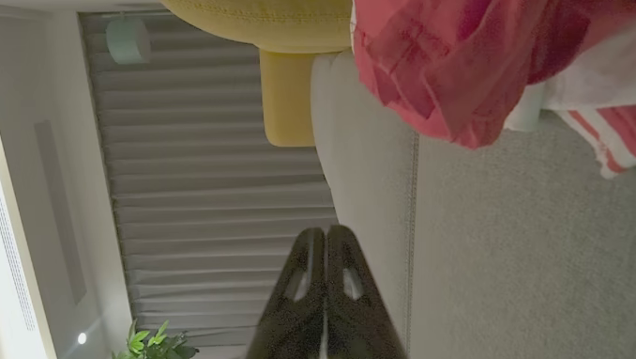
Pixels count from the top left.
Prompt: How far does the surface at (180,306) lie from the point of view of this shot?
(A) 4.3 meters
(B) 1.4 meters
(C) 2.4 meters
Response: A

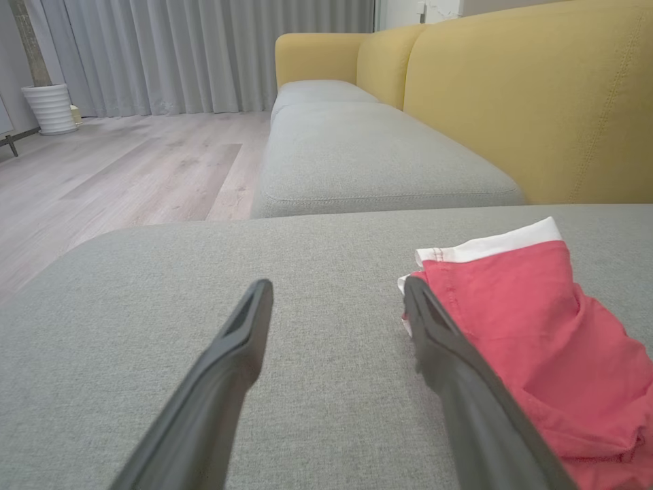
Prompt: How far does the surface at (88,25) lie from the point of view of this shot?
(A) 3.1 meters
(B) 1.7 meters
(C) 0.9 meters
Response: A

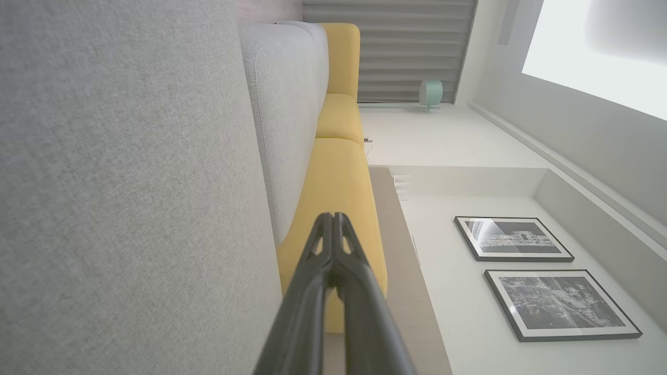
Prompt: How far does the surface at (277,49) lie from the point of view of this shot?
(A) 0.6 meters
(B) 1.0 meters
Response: A

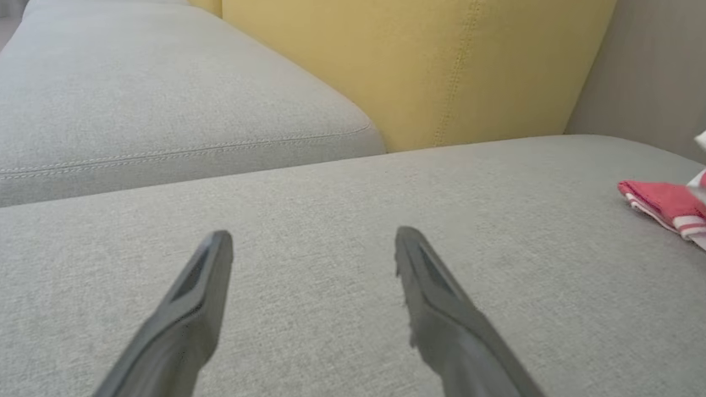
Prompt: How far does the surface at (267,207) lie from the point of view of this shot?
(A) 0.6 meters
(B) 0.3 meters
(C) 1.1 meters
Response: B

